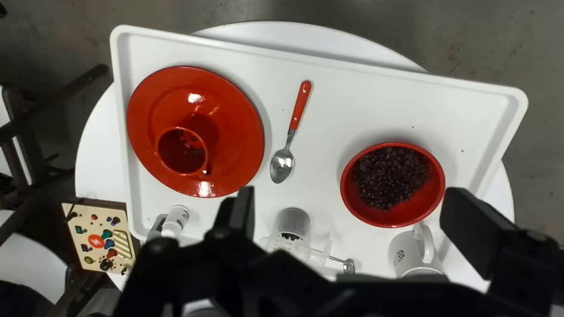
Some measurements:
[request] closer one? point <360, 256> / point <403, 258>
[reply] Point <403, 258>.
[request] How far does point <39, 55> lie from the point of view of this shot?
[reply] Around 62.1 in.
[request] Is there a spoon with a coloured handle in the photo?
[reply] Yes, there is.
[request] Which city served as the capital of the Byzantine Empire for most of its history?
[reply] Constantinople served as the capital of the Byzantine Empire for most of its history.
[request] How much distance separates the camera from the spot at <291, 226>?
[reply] Around 24.8 in.
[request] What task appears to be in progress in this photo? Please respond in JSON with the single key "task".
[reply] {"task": "preparing coffee"}
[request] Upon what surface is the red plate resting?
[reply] A white tray on a round white table.
